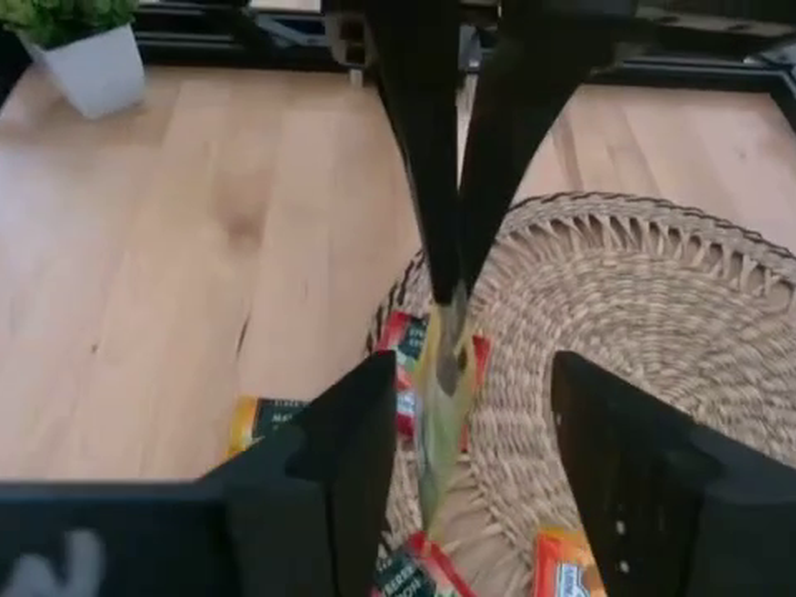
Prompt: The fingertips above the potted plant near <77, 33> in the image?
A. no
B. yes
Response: A.

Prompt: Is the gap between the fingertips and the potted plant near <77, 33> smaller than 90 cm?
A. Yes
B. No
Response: A.

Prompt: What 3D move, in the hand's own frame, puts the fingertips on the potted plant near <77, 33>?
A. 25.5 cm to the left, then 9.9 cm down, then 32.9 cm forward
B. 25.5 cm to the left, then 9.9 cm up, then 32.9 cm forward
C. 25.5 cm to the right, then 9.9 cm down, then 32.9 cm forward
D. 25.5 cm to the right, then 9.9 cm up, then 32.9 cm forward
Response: B.

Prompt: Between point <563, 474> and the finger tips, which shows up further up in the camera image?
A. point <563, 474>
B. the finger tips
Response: B.

